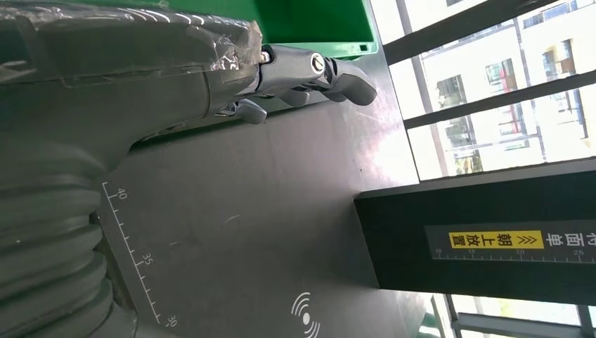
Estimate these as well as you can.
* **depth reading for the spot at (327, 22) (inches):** 14.9
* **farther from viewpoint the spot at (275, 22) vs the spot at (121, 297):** spot at (275, 22)
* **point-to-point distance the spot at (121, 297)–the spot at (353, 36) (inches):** 13.9
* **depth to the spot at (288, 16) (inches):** 15.6
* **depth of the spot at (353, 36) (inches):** 14.6
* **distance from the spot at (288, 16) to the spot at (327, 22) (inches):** 2.2
